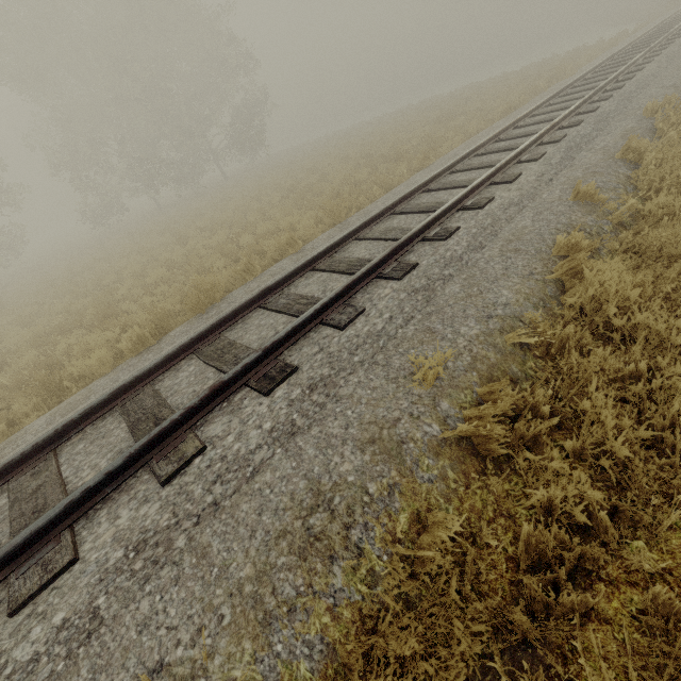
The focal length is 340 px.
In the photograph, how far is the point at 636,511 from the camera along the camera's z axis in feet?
7.07

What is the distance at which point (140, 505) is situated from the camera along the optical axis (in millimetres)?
2977

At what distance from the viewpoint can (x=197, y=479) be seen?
304 centimetres

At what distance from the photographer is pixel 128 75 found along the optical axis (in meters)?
23.0

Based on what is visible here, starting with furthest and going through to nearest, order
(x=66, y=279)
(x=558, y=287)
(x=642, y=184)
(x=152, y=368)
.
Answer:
(x=66, y=279) → (x=642, y=184) → (x=152, y=368) → (x=558, y=287)

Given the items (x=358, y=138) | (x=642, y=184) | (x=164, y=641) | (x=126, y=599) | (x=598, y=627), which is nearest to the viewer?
(x=598, y=627)

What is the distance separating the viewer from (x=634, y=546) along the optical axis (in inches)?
88.1

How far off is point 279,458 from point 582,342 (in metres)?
3.20

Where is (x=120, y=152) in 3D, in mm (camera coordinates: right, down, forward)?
(-16224, -13867, 25141)

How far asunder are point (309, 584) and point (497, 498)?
156cm

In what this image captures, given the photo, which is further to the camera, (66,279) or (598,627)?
(66,279)

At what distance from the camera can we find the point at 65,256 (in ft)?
83.7

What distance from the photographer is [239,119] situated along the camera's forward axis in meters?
28.6

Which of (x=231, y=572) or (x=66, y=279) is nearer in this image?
(x=231, y=572)

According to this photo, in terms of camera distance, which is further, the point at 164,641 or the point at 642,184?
the point at 642,184

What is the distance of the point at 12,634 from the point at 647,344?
18.6 feet

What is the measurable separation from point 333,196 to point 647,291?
9762 millimetres

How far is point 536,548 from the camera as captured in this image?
7.39ft

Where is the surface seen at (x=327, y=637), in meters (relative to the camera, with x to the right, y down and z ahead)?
(-0.08, 1.88, 2.16)

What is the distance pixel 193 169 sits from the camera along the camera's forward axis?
29.9 meters

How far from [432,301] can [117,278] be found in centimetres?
1263

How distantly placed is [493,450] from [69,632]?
132 inches

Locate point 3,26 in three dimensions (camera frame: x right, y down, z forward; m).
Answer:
(-19.89, -18.57, 20.11)
